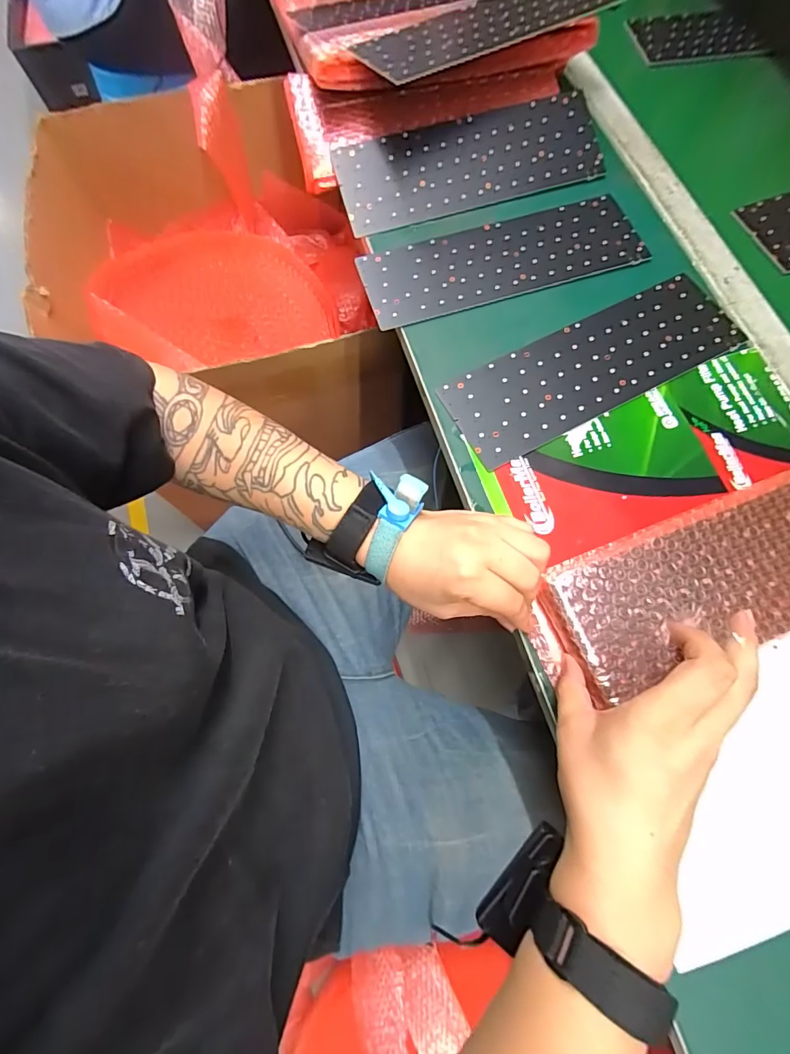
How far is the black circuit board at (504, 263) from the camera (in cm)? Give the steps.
Opposite edges: (366, 293), (633, 226)
Physical size ≈ 27.8 cm
Size in the image = sqrt((633 - 366)^2 + (293 - 226)^2) = 275 px
Focal length ≈ 450 px
Distance from the camera = focal length * physical size / size in the image = 450 * 27.8 / 275 = 45.5 cm
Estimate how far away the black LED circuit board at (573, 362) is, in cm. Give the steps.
Opposite edges: (462, 431), (716, 304)
Physical size ≈ 25.9 cm
Size in the image = sqrt((716 - 462)^2 + (431 - 304)^2) = 284 px
Distance from the camera = focal length * physical size / size in the image = 450 * 25.9 / 284 = 41.0 cm
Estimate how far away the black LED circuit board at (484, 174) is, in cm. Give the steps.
Opposite edges: (341, 195), (594, 132)
Physical size ≈ 27.6 cm
Size in the image = sqrt((594 - 341)^2 + (195 - 132)^2) = 261 px
Distance from the camera = focal length * physical size / size in the image = 450 * 27.6 / 261 = 47.6 cm
